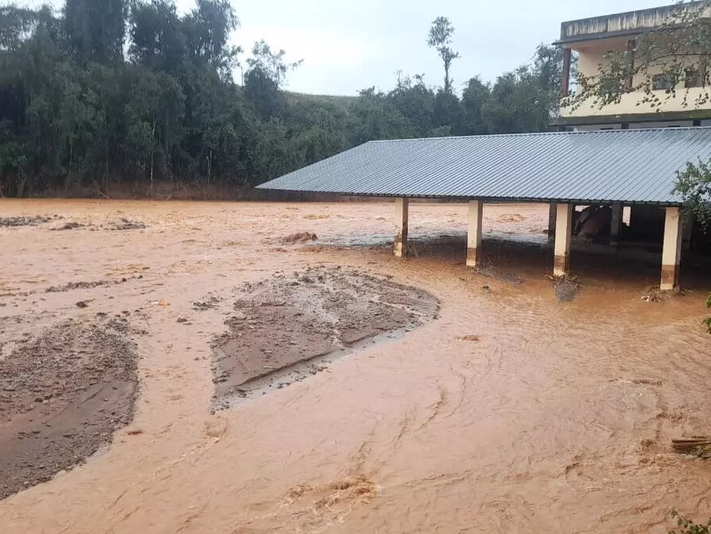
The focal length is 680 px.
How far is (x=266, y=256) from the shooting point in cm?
1770

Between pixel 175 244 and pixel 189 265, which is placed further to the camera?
pixel 175 244

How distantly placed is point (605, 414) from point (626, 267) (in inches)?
433

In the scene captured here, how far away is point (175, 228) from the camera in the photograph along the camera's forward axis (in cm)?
2324

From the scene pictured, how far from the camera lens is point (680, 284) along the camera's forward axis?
14.8m

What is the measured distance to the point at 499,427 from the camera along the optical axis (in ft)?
22.7

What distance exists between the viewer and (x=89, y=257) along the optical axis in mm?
16349

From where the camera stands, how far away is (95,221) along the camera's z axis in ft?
78.5

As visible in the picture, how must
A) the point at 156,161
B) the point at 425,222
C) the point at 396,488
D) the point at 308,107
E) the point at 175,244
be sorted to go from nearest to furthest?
the point at 396,488, the point at 175,244, the point at 425,222, the point at 156,161, the point at 308,107

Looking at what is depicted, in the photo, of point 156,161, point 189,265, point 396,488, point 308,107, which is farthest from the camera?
point 308,107

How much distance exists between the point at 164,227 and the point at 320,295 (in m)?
12.2

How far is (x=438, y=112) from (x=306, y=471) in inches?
2005

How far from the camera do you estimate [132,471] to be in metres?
5.66

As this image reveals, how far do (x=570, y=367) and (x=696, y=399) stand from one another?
5.51ft

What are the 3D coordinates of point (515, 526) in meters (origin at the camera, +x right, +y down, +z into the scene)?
(1.18, 1.91, 5.00)

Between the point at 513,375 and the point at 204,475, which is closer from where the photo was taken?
the point at 204,475

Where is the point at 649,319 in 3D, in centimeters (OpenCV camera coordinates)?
(525, 93, 1209)

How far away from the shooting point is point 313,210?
33.0 metres

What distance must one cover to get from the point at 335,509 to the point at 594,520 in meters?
1.93

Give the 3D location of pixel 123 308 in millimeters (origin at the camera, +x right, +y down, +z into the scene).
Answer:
(-3741, 675, 11024)

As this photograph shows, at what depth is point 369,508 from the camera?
521 centimetres

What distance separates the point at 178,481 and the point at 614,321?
880cm

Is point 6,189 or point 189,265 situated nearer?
point 189,265
